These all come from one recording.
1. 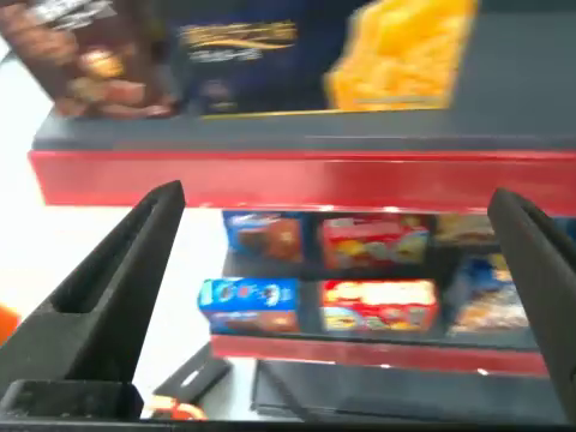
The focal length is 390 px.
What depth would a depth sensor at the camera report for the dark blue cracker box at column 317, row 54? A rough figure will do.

Estimated at 20 centimeters.

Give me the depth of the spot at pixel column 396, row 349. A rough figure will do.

It's 53 centimeters away.

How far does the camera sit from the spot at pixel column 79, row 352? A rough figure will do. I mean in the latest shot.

Depth: 7 centimeters.

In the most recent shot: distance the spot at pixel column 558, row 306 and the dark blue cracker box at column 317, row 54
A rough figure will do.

Best guess: 16 centimeters.

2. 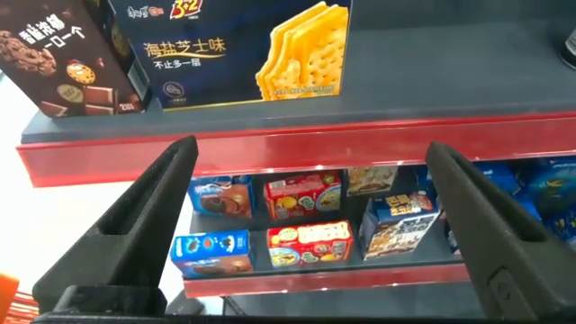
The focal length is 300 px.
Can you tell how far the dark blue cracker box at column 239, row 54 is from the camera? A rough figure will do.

Looks like 20 centimeters.

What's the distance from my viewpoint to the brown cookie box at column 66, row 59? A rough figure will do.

Around 20 centimeters.

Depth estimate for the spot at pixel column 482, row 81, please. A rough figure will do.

Its depth is about 25 centimeters.

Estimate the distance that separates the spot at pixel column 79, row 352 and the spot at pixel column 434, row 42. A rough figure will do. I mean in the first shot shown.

About 19 centimeters, straight-line.

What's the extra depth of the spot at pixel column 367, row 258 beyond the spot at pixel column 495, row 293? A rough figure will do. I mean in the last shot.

It's 46 centimeters farther away.

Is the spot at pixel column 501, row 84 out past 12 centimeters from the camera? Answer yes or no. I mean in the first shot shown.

Yes

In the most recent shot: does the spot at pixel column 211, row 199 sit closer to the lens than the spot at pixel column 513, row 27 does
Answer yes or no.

No

